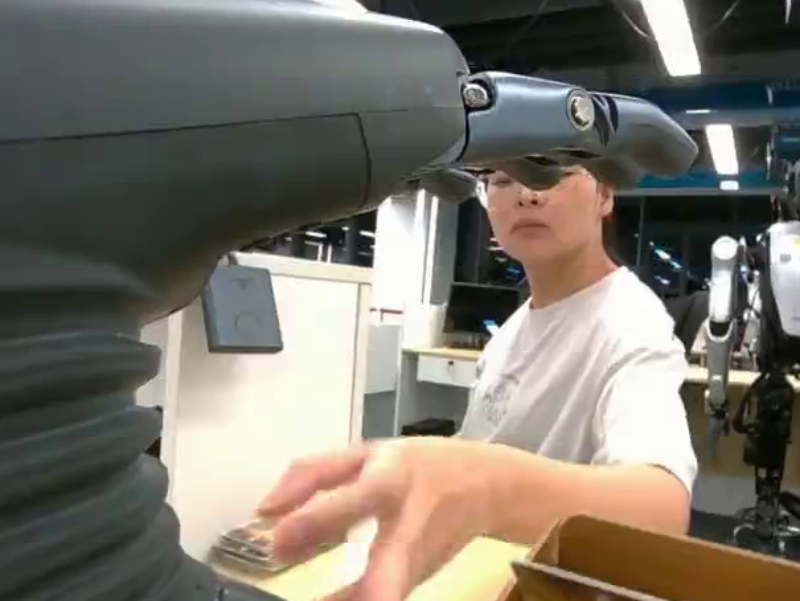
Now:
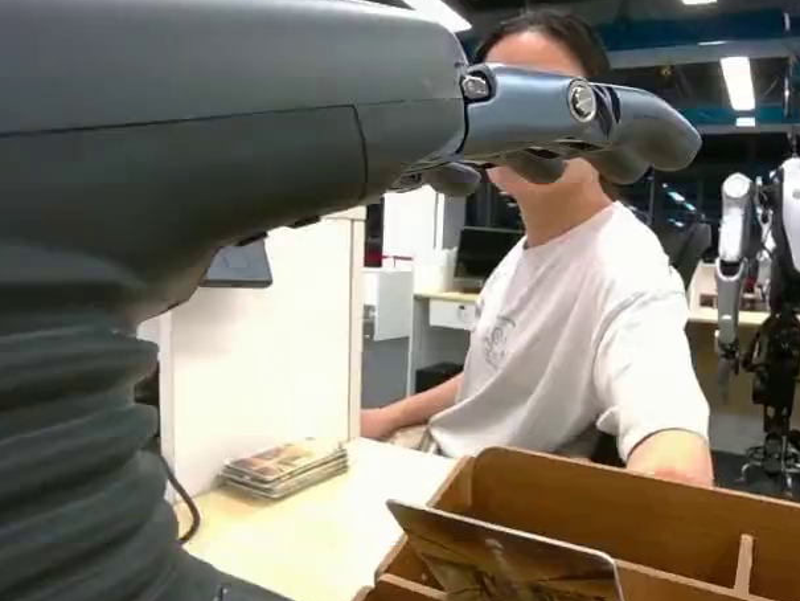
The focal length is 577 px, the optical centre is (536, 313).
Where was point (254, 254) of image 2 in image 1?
[267, 321]
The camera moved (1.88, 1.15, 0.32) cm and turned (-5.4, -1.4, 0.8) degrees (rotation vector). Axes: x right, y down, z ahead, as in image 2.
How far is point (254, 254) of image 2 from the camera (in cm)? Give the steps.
In image 1: (267, 321)
Lens distortion: small
Without the rotation = (267, 321) rotated by (5.4, 1.4, -0.8) degrees = (283, 270)
Shift in x = 283 − 254 = 29 px
Pixels from centre = 283 − 536 = -253 px
Depth = (focal length × move right − pixels from centre × move ahead) / shift = (577 × 1.88 − (-253) × 0.32) / 29 = (1084.76 − (-80.96)) / 29 = 1165.72 / 29 = 40.2 cm
